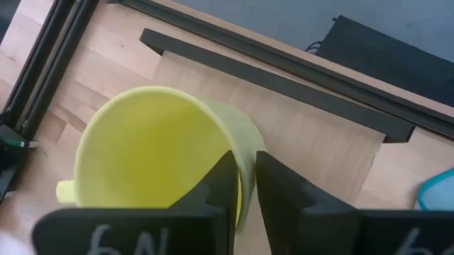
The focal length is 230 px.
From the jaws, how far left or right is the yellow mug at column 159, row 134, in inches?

2.0in left

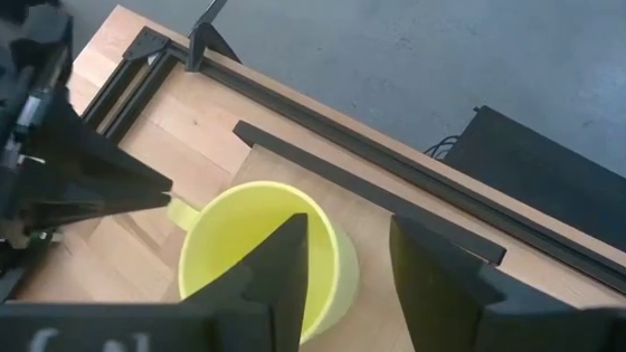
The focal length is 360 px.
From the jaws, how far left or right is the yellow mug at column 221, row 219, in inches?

2.4in left

